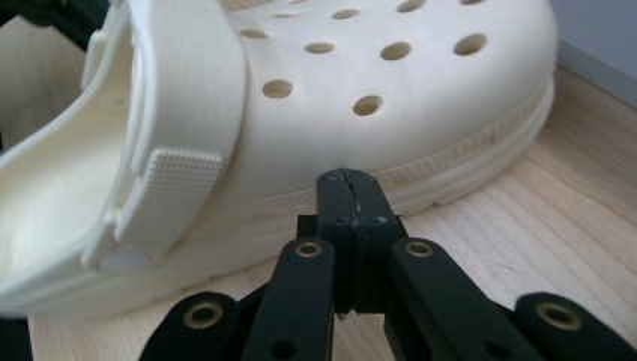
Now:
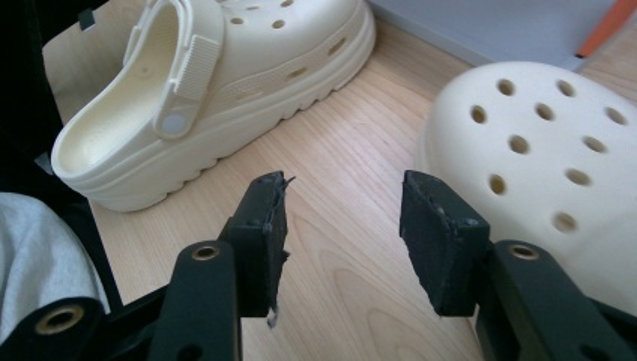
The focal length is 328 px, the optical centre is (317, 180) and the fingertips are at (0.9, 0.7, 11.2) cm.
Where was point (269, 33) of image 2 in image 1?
[344, 126]
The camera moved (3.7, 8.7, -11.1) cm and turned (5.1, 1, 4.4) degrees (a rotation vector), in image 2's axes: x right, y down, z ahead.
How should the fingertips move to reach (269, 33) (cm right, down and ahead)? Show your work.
In image 1: (344, 126)
Lens distortion: small
With the camera's turn undone = (344, 126) rotated by (-5.1, -1, -4.4) degrees = (335, 154)
Disparity in y = 154 − 33 = 121 px
Pixels from centre = 154 − 180 = -26 px
Depth = (focal length × move down − pixels from centre × move ahead) / disparity = (328 × 8.7 − (-26) × (-11.1)) / 121 = (2853.6 − 288.6) / 121 = 2565 / 121 = 21.2 cm
Right of the camera = (x − centre x) × depth / focal length = (269 − 317) × 21.2 / 328 = -3.1 cm
Down from the camera = (y − centre y) × depth / focal length = (33 − 180) × 21.2 / 328 = -9.5 cm
From the fingertips = (right, down, depth) − fingertips = (-3.1, -9.5, 21.2) − (0.9, 0.7, 11.2) = (-4.0, -10.2, 10.0) cm
Would the fingertips close on that exact spot? no
